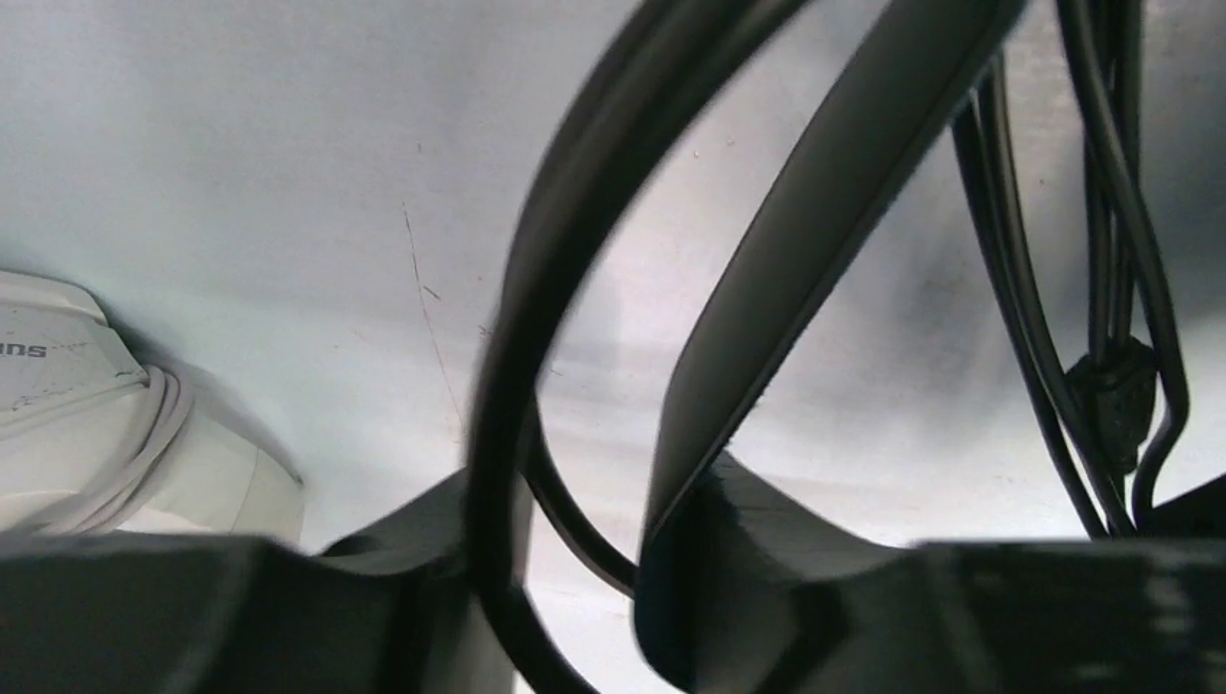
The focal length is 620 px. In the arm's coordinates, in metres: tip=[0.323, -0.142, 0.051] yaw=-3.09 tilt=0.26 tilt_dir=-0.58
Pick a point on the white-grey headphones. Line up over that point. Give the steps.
White-grey headphones: pixel (87, 463)
Going straight down, the gripper lands at: (638, 314)
Offset right in the image ≈ -0.159 m
Offset up in the image ≈ -0.038 m
Image right, in the arm's axes = (cos(yaw), sin(yaw)) = (cos(-3.09), sin(-3.09)) = (-0.999, -0.052)
Image up, in the arm's axes = (-sin(yaw), cos(yaw)) = (0.052, -0.999)
Move = offset right · image right + offset up · image up = -0.159 · (-0.999, -0.052) + (-0.038) · (0.052, -0.999) = (0.157, 0.046) m
New position = tip + move = (0.323, -0.142) + (0.157, 0.046) = (0.480, -0.096) m
Distance to move = √(0.157² + 0.046²) = 0.164 m
Lined up to begin with (within 0.02 m)? 0.164 ≥ 0.02, so no
